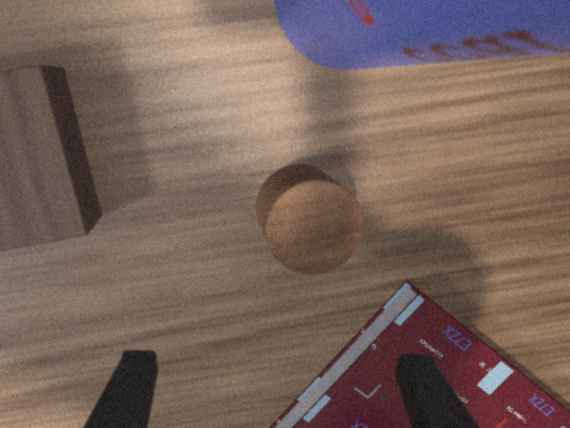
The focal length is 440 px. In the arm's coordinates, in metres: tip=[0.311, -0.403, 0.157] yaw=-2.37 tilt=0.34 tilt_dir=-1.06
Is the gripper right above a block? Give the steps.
Block: pixel (5, 158)
Going straight down, the gripper lands at: (250, 262)
Offset right in the image ~ -0.080 m
Offset up in the image ~ 0.047 m
Image right, in the arm's axes = (cos(yaw), sin(yaw)) = (cos(-2.37), sin(-2.37)) = (-0.717, -0.697)
Image up, in the arm's axes = (-sin(yaw), cos(yaw)) = (0.697, -0.717)
Move = offset right * image right + offset up * image up = -0.080 * (-0.717, -0.697) + 0.047 * (0.697, -0.717) = (0.090, 0.022) m
Goal = tip + move = (0.311, -0.403) + (0.090, 0.022) = (0.401, -0.381) m
Distance to move = sqrt(0.090**2 + 0.022**2) = 0.093 m
Lined up (within 0.02 m)? 0.093 >= 0.02, so no
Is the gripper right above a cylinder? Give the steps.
Cylinder: pixel (309, 219)
Going straight down, the gripper lands at: (250, 262)
Offset right in the image ~ 0.015 m
Offset up in the image ~ 0.027 m
Image right, in the arm's axes = (cos(yaw), sin(yaw)) = (cos(-2.37), sin(-2.37)) = (-0.717, -0.697)
Image up, in the arm's axes = (-sin(yaw), cos(yaw)) = (0.697, -0.717)
Move = offset right * image right + offset up * image up = 0.015 * (-0.717, -0.697) + 0.027 * (0.697, -0.717) = (0.008, -0.030) m
Goal = tip + move = (0.311, -0.403) + (0.008, -0.030) = (0.319, -0.433) m
Distance to move = sqrt(0.008**2 + (-0.030)**2) = 0.031 m
Lined up (within 0.02 m)? 0.031 >= 0.02, so no
